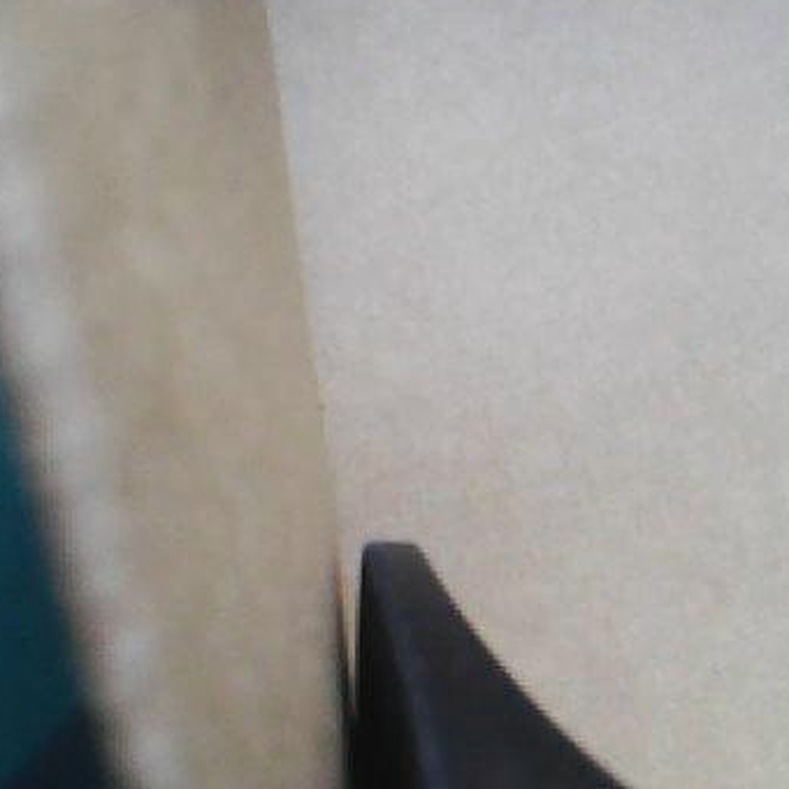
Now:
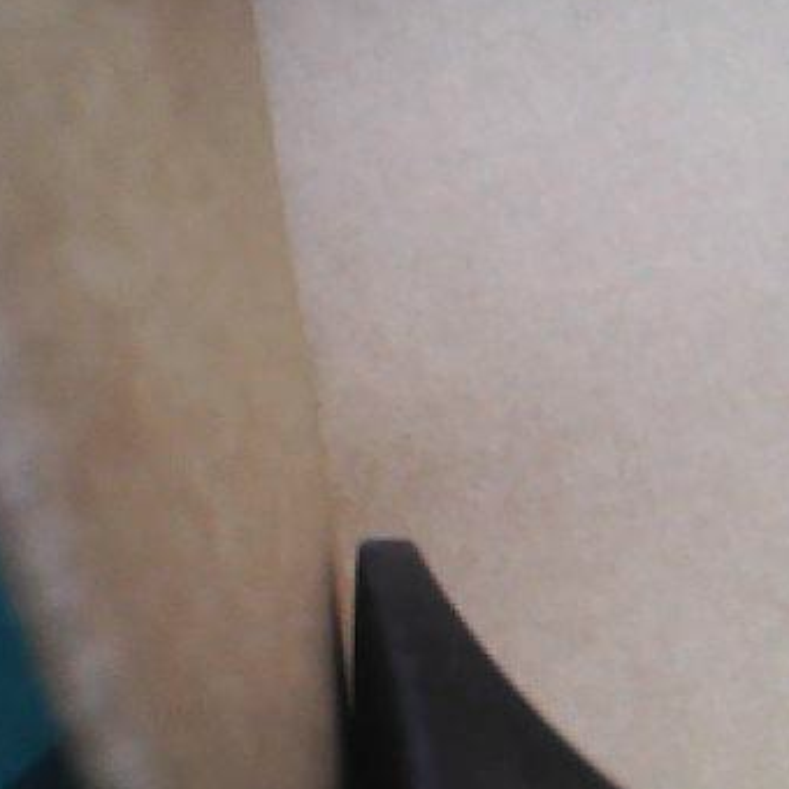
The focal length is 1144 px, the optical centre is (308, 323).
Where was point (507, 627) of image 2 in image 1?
[442, 410]
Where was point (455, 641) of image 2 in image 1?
on the gripper
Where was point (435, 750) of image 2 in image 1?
on the gripper
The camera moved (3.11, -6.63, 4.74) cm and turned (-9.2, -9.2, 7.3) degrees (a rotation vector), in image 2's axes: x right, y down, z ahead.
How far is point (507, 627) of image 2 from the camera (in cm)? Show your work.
Same point in image 1: (442, 410)
Lens distortion: small
With the camera's turn undone = (442, 410) rotated by (9.2, 9.2, -7.3) degrees = (632, 195)
Disparity in y = 195 - 627 = -432 px
Pixels from centre = 195 - 323 = -128 px
Depth = (focal length × move down - pixels from centre × move ahead) / disparity = (1144 × (-6.63) - (-128) × 4.74) / (-432) = (-7584.72 - (-606.72)) / (-432) = -6978 / (-432) = 16.2 cm
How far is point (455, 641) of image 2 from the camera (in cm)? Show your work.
Same point in image 1: it moves with the camera, so can't triangulate
Estimated depth ≈ 9.4 cm
